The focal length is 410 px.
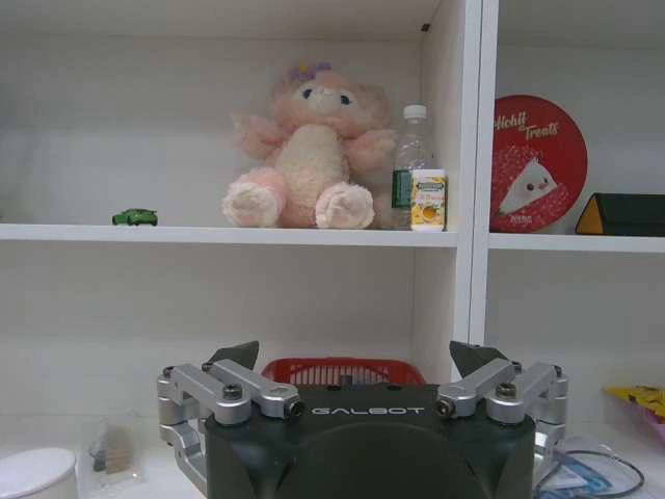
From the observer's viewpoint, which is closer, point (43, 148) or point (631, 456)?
point (631, 456)

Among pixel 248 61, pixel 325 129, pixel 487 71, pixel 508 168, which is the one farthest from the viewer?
pixel 248 61

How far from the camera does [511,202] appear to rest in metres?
0.65

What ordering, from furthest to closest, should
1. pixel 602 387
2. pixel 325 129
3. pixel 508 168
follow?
pixel 602 387 → pixel 508 168 → pixel 325 129

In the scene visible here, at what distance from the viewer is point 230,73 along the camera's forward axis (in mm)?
705

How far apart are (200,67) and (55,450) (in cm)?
60.4

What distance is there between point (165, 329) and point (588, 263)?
30.47 inches

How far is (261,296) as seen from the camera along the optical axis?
73.4 cm

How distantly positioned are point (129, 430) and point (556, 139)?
0.84 m

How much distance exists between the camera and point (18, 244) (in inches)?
28.37

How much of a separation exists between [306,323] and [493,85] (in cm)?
47.8

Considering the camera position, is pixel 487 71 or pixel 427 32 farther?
pixel 427 32

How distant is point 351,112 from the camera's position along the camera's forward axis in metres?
0.61

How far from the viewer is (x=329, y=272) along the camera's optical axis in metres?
0.73

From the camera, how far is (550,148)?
645mm

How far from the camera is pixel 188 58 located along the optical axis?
0.70 meters

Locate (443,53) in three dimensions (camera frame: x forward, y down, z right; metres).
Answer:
(0.566, -0.281, 0.152)

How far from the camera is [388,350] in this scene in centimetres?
74.4

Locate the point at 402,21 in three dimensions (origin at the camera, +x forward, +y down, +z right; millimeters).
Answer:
(634, -366, 107)

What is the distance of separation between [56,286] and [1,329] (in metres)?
0.13

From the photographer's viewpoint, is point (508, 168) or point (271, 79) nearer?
point (508, 168)

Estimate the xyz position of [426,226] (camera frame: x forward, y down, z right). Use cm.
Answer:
(53.2, -3.8, 12.0)

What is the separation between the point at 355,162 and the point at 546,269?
40.9 cm
